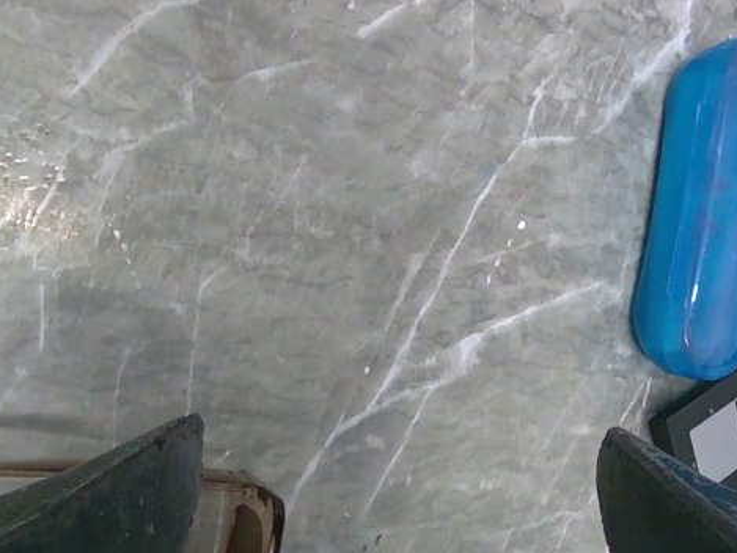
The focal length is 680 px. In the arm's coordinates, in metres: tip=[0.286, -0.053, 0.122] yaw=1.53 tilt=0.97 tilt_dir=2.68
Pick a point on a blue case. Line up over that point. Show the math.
Blue case: pixel (698, 303)
Going straight down, the gripper lands at: (252, 392)
Gap right in the image ≈ 0.194 m
Gap up in the image ≈ 0.037 m
Image right, in the arm's axes = (cos(yaw), sin(yaw)) = (cos(1.53), sin(1.53)) = (0.041, 0.999)
Image up, in the arm's axes = (-sin(yaw), cos(yaw)) = (-0.999, 0.041)
Move = gap right × image right + gap up × image up = 0.194 × (0.041, 0.999) + 0.037 × (-0.999, 0.041) = (-0.029, 0.195) m
Goal = tip + move = (0.286, -0.053) + (-0.029, 0.195) = (0.257, 0.142) m
Length of the move = √((-0.029)² + 0.195²) = 0.197 m
Lined up already (within 0.02 m)? 0.197 ≥ 0.02, so no
